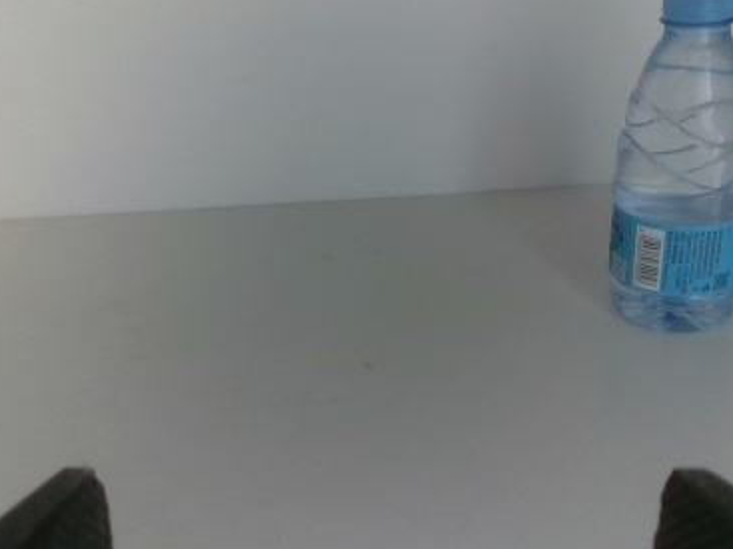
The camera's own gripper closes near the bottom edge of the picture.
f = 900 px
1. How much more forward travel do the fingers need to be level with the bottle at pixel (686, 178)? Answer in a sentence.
The bottle at pixel (686, 178) is 30.3 centimeters ahead.
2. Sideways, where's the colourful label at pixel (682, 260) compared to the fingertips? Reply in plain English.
15.3 centimeters to the right to line up with the colourful label at pixel (682, 260).
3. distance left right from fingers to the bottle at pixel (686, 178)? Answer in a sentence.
I'd say 15.1 centimeters to the right.
